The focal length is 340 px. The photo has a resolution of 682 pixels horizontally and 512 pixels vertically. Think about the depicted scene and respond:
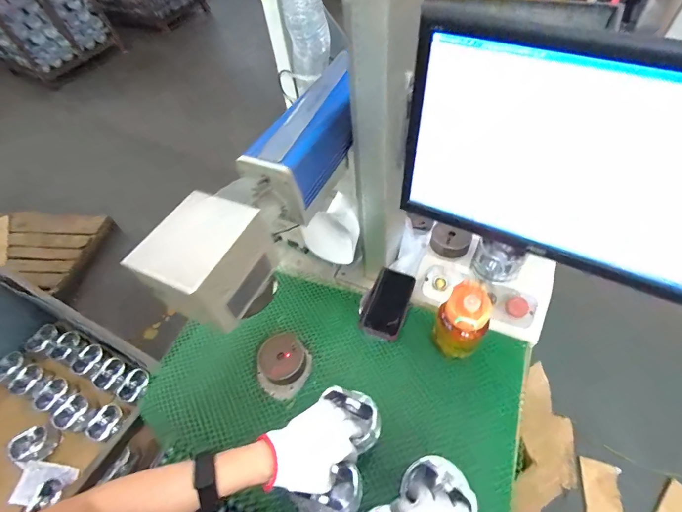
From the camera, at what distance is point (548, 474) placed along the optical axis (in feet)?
3.496

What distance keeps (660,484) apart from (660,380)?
83.6 centimetres

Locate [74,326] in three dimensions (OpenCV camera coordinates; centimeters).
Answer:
(-89.6, 23.8, 113.4)

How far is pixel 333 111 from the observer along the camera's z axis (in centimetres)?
49.4

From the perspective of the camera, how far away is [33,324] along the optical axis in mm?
1121

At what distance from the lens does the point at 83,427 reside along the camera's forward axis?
96.8 centimetres

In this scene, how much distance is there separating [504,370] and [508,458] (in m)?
0.148

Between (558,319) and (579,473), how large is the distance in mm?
994

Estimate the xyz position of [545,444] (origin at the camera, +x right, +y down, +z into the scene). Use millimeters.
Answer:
(628, 578, 1038)

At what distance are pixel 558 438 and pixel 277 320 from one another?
104.0 cm

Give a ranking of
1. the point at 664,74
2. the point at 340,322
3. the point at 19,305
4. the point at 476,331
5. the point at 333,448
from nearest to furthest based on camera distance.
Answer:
1. the point at 664,74
2. the point at 333,448
3. the point at 476,331
4. the point at 340,322
5. the point at 19,305

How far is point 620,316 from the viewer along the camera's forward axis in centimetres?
185.4

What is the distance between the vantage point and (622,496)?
117.2 cm

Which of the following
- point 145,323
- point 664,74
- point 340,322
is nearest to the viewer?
point 664,74

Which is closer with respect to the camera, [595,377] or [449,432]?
[449,432]

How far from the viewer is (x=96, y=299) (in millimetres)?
1785

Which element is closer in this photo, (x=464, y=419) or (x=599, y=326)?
(x=464, y=419)

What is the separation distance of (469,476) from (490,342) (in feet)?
0.783

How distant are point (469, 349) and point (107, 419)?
1015 mm

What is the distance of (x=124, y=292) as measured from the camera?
5.885ft

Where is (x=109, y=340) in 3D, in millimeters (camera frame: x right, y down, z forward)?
(-765, 281, 1118)

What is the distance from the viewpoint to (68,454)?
938mm

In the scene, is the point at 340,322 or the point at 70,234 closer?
the point at 340,322
